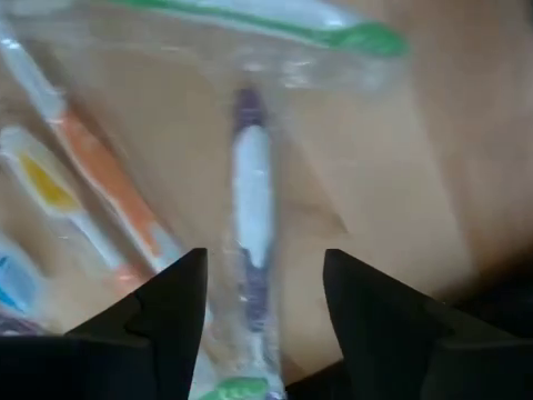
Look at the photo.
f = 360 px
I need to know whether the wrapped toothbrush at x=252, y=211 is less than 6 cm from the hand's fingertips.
yep
